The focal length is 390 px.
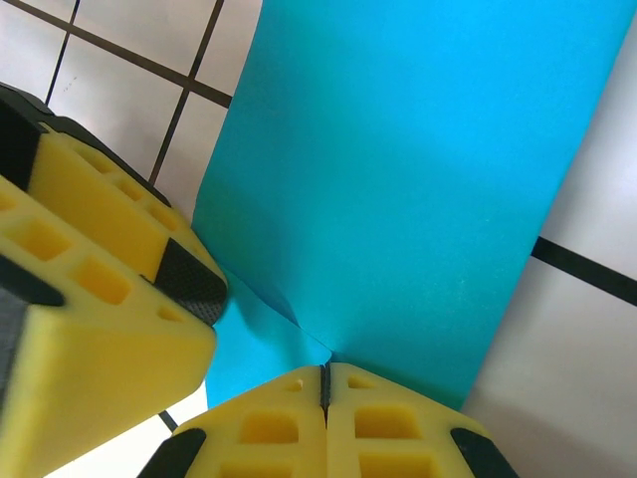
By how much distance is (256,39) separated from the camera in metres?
0.118

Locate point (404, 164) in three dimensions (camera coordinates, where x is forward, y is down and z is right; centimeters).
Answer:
(9.0, -1.8, 2.0)

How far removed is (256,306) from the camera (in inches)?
4.35

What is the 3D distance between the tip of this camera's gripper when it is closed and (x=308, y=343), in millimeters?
12

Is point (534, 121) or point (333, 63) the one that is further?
point (333, 63)

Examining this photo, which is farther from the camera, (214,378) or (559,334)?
(214,378)

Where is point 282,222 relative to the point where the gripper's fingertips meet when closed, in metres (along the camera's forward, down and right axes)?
(0.015, -0.040, -0.012)

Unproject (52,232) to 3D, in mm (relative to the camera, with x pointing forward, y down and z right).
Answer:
(71, -2, -49)

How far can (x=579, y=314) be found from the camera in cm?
7.1

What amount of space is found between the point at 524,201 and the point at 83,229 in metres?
0.105

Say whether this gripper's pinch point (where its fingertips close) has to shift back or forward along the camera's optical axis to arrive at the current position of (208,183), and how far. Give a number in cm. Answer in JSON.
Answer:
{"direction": "forward", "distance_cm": 3.2}

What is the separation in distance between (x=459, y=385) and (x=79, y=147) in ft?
0.367

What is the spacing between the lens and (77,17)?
180 millimetres

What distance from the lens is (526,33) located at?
3.02 inches

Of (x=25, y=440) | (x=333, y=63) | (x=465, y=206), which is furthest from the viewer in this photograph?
(x=333, y=63)

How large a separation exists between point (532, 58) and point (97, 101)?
0.165m

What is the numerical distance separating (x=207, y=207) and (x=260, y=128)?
3.0 cm

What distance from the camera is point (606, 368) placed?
69mm

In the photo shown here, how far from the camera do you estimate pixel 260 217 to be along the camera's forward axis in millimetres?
113

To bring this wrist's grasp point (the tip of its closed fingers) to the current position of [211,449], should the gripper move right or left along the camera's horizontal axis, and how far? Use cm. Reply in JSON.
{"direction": "left", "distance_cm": 1.8}

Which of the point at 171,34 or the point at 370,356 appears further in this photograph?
the point at 171,34

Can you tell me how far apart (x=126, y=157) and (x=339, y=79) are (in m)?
0.095

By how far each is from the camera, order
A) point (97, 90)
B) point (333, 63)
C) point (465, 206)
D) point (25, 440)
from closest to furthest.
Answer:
point (25, 440) < point (465, 206) < point (333, 63) < point (97, 90)

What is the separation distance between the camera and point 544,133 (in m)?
0.074

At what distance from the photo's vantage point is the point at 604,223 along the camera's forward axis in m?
0.070

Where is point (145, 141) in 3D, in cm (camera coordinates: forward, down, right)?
(14.5, -3.8, -6.4)

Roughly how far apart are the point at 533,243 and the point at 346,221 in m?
0.041
